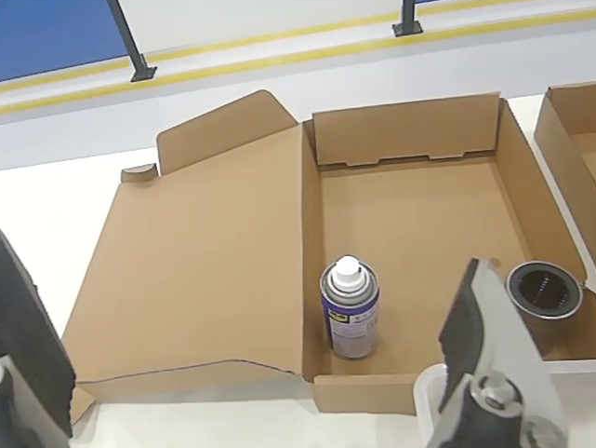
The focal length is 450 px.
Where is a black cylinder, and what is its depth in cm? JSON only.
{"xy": [546, 292], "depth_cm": 33.0}
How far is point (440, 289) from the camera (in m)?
0.417
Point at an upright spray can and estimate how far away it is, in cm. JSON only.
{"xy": [349, 318], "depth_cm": 33.3}
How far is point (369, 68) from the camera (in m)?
2.080
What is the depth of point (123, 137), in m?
2.126
